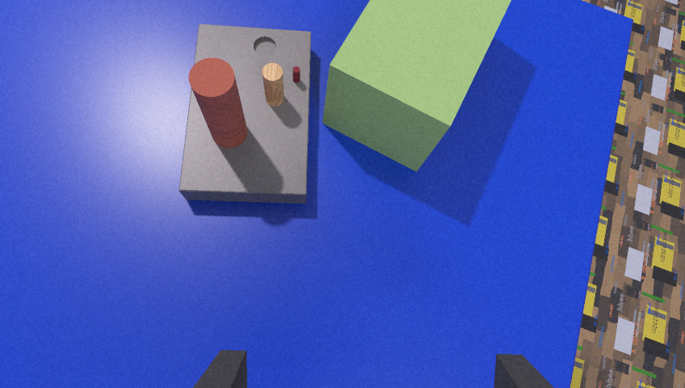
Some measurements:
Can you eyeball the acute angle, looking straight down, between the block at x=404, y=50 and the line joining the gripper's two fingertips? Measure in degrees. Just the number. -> 64
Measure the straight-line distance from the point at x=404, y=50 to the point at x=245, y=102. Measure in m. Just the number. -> 0.091
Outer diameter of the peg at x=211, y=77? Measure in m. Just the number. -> 0.019
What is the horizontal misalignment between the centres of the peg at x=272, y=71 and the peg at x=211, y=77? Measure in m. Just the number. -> 0.032
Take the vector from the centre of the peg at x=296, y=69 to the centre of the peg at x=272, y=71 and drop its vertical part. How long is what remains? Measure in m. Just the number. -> 0.017
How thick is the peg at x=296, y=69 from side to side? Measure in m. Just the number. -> 0.004
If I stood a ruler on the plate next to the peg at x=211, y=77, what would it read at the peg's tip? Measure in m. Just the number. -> 0.054
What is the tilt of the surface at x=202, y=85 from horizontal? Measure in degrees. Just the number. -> 0
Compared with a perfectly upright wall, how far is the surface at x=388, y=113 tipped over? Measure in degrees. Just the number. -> 0
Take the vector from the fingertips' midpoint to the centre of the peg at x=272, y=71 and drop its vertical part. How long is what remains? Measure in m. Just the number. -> 0.144
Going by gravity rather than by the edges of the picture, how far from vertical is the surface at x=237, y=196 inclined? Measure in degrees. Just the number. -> 1
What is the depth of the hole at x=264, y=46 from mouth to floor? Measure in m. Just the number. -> 0.003
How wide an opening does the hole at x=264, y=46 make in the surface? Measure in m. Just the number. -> 0.013
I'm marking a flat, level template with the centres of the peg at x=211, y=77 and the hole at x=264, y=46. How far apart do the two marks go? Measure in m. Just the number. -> 0.058
